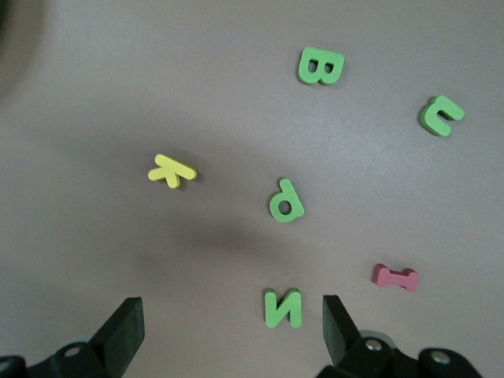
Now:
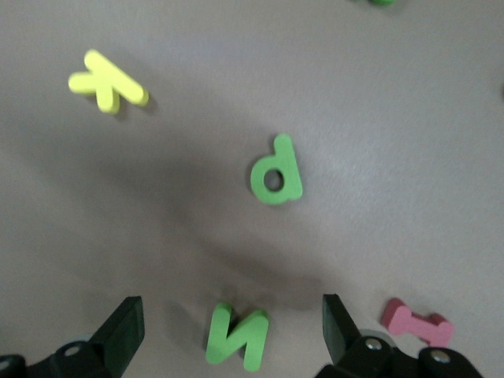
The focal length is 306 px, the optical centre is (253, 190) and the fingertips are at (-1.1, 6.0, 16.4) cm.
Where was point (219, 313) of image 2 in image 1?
[268, 295]
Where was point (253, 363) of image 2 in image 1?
[297, 322]
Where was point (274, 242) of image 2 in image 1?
[293, 244]
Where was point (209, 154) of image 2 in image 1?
[241, 199]
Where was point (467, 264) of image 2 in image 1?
[420, 233]
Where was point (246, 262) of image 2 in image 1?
[279, 260]
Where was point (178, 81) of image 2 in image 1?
[212, 159]
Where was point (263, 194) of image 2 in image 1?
[280, 217]
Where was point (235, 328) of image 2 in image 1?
[281, 302]
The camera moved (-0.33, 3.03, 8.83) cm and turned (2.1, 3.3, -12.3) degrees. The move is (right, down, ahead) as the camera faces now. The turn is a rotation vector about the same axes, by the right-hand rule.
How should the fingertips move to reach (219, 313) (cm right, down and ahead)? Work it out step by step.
Match in image 1: (268, 295)
Lens distortion: small
Without the rotation = (268, 295) rotated by (-2.1, -3.3, 12.3) degrees = (226, 307)
Shift in x = 226 − 219 = 7 px, too small to triangulate
Estimated depth ≈ 15.5 cm
Right of the camera = (x − centre x) × depth ÷ focal length = (219 − 253) × 15.5 ÷ 306 = -1.7 cm
Down from the camera = (y − centre y) × depth ÷ focal length = (313 − 190) × 15.5 ÷ 306 = 6.2 cm
Offset = (right, down, depth) − fingertips = (-1.7, 6.2, 15.5) − (-1.1, 6.0, 16.4) = (-0.6, 0.2, -0.9) cm
Between the fingers? yes
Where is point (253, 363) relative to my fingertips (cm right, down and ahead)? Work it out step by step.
Match in image 1: (297, 322)
Lens distortion: small
Without the rotation = (297, 322) rotated by (-2.1, -3.3, 12.3) degrees = (249, 339)
Shift in y = 339 − 363 = -24 px
Pixels from centre = 339 − 190 = 149 px
Depth = (focal length × move down − pixels from centre × move ahead) ÷ shift = (306 × 3.03 − 149 × 8.83) ÷ (-24) = (927.18 − 1315.67) ÷ (-24) = -388.49 ÷ (-24) = 16.2 cm
Right of the camera = (x − centre x) × depth ÷ focal length = (253 − 253) × 16.2 ÷ 306 = 0.0 cm
Down from the camera = (y − centre y) × depth ÷ focal length = (363 − 190) × 16.2 ÷ 306 = 9.2 cm
Offset = (right, down, depth) − fingertips = (0.0, 9.2, 16.2) − (-1.1, 6.0, 16.4) = (1.1, 3.2, -0.2) cm
Between the fingers? no
